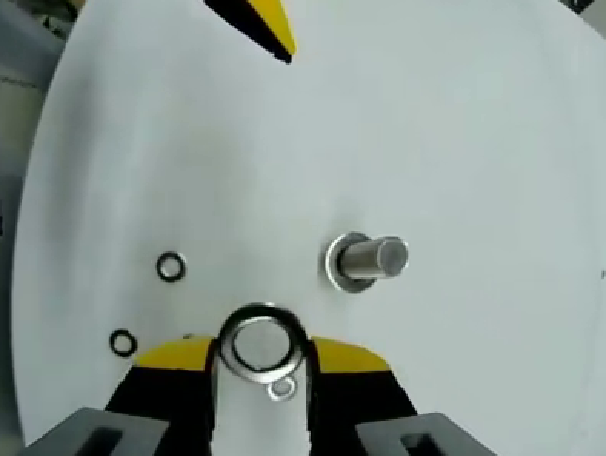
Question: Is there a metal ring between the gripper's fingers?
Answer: Yes, there is.

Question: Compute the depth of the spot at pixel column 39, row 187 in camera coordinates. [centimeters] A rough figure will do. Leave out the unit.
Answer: 17

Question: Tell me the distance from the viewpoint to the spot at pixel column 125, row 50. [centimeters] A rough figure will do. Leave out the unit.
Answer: 20

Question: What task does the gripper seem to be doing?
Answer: Picking up or placing ring-shaped parts

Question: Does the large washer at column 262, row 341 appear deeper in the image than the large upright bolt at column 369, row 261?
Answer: Yes

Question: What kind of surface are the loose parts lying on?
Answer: A smooth, whitish surface with a curved edge

